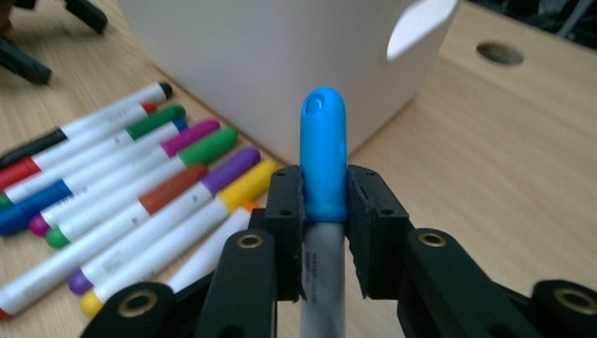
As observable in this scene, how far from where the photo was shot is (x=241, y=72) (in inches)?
7.06

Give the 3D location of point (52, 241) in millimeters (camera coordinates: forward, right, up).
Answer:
(178, -144, -42)

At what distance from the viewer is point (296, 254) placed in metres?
0.074

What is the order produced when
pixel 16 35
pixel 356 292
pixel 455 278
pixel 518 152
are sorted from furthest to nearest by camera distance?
pixel 16 35 → pixel 518 152 → pixel 356 292 → pixel 455 278

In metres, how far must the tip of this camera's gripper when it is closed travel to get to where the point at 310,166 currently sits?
0.013

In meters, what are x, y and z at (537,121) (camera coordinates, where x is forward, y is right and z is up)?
(0.268, 0.211, 0.042)

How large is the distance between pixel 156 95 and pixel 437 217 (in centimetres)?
24.2

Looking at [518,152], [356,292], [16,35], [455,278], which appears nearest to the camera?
[455,278]

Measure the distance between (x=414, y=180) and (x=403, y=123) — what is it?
61 mm

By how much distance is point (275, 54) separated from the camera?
148 mm

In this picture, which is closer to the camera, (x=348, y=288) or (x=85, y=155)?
(x=348, y=288)

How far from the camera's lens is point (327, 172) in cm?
10.0

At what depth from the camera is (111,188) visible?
0.201 m

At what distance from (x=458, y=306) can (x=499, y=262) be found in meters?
0.173

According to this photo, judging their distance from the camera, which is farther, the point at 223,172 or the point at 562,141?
the point at 562,141

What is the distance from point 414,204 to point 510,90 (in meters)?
0.180

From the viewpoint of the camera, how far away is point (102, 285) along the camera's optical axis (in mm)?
161

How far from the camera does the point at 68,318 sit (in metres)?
0.163

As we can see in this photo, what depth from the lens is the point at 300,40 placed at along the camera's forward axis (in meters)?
0.134

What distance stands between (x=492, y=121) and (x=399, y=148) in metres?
0.095

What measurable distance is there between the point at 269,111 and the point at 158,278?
0.118 metres

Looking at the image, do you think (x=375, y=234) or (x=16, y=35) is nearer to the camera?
(x=375, y=234)

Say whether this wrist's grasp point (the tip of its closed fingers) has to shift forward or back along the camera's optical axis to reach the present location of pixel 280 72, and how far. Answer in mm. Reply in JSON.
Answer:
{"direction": "forward", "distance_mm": 42}

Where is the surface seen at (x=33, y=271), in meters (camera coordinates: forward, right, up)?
(0.165, -0.144, -0.055)

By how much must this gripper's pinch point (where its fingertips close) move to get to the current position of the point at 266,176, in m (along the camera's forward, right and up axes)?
(0.097, -0.030, 0.001)

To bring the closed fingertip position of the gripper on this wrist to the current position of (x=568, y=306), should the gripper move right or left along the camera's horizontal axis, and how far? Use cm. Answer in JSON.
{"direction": "right", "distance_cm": 3.7}

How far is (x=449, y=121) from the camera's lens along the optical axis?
0.871 ft
